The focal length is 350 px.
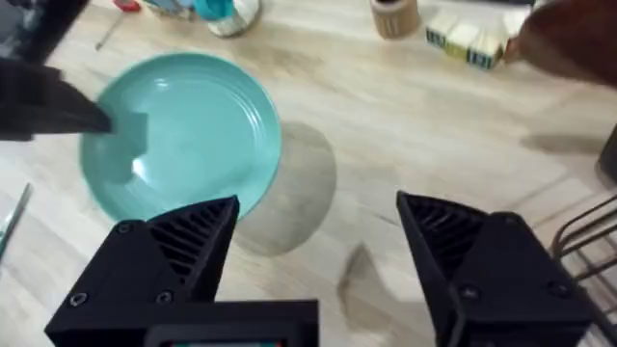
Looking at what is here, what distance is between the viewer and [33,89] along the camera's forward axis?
24.6 centimetres

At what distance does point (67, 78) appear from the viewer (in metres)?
0.712

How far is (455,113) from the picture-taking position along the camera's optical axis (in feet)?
1.399

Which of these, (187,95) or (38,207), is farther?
(38,207)

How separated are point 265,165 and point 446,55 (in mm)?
294

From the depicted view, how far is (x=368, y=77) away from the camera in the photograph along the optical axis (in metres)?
0.484

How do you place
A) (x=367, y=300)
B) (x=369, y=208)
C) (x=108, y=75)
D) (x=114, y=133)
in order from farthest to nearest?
(x=108, y=75), (x=369, y=208), (x=367, y=300), (x=114, y=133)

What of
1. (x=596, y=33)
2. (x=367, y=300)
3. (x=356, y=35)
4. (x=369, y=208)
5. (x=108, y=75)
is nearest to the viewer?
(x=596, y=33)

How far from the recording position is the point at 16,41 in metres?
1.493

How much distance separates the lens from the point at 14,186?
0.642 metres

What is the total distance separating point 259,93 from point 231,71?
3.4 centimetres

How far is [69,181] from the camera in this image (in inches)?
23.57

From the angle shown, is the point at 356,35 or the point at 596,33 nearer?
the point at 596,33

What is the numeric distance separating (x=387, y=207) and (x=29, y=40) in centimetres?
176.2

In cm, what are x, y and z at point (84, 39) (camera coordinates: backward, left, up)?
(-74.6, 48.4, 27.5)

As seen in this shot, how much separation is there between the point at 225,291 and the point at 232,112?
0.762 ft

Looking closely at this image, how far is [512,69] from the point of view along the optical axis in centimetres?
42.4

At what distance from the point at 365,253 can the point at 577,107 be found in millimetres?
283

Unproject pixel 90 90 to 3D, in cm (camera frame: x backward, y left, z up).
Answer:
(-67.4, 42.6, 15.1)

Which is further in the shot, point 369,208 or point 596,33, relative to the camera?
point 369,208

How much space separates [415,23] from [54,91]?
420mm

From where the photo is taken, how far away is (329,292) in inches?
15.65

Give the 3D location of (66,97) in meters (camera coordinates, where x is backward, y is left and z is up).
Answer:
(-0.266, 0.187, 0.054)
